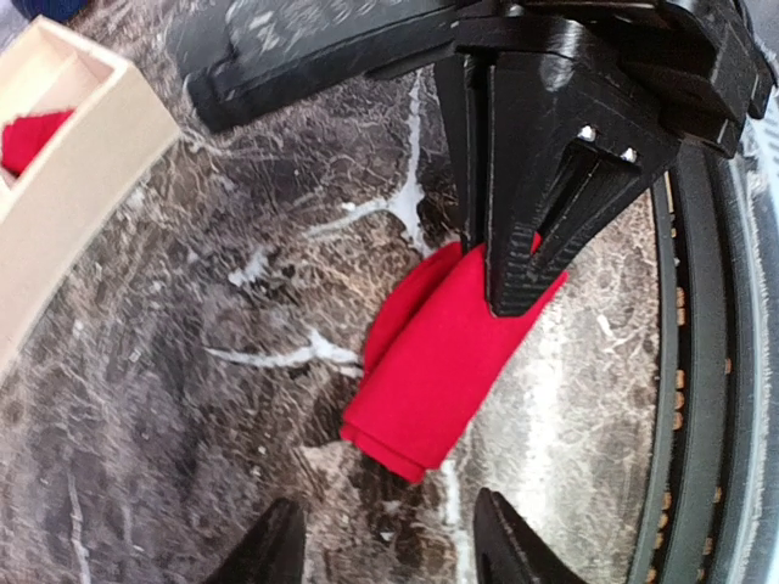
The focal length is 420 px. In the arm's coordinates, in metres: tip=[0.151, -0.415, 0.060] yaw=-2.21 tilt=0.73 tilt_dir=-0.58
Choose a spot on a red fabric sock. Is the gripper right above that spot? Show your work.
Red fabric sock: at (431, 376)
Spot straight below the gripper: (394, 483)
Offset right in the image: about 0.012 m
Offset up in the image: about 0.035 m
Image right, in the arm's axes = (cos(yaw), sin(yaw)) = (cos(-2.21), sin(-2.21)) = (-0.597, -0.803)
Image up, in the arm's axes = (-sin(yaw), cos(yaw)) = (0.803, -0.597)
Move = offset right * image right + offset up * image up = 0.012 * (-0.597, -0.803) + 0.035 * (0.803, -0.597) = (0.021, -0.031) m
New position = tip + move = (0.151, -0.415) + (0.021, -0.031) = (0.172, -0.446) m
Distance to move = sqrt(0.021^2 + (-0.031)^2) = 0.037 m
Lined up (within 0.02 m)? 0.037 >= 0.02, so no
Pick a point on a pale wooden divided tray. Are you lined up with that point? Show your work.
Pale wooden divided tray: at (119, 128)
Spot straight below the gripper: (394, 483)
Offset right in the image: about -0.118 m
Offset up in the image: about 0.143 m
Image right, in the arm's axes = (cos(yaw), sin(yaw)) = (cos(-2.21), sin(-2.21)) = (-0.597, -0.803)
Image up, in the arm's axes = (-sin(yaw), cos(yaw)) = (0.803, -0.597)
Move = offset right * image right + offset up * image up = -0.118 * (-0.597, -0.803) + 0.143 * (0.803, -0.597) = (0.185, 0.009) m
New position = tip + move = (0.151, -0.415) + (0.185, 0.009) = (0.336, -0.406) m
Distance to move = sqrt(0.185^2 + 0.009^2) = 0.185 m
Lined up (within 0.02 m)? 0.185 >= 0.02, so no
